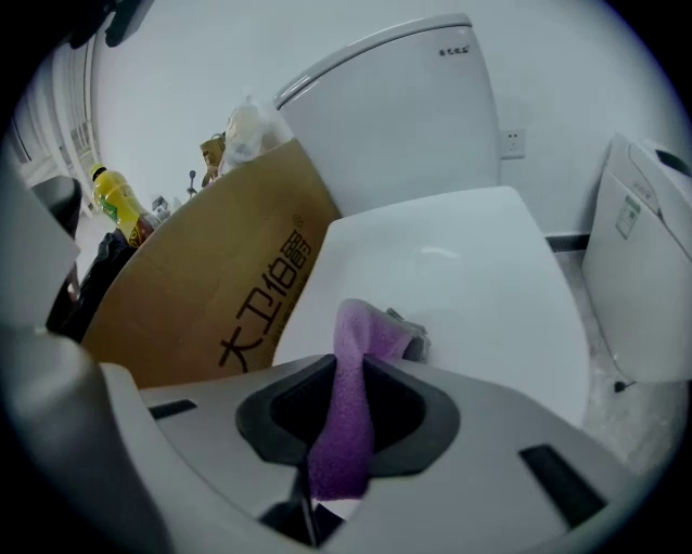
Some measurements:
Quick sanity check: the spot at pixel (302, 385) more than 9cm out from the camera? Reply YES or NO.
NO.
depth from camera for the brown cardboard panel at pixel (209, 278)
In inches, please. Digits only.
9.1
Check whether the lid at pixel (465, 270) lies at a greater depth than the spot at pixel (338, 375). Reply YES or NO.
YES.
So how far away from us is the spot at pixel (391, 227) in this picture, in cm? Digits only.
25.7
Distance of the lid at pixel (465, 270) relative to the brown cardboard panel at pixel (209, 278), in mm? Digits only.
374
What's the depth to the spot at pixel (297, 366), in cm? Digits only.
8.5
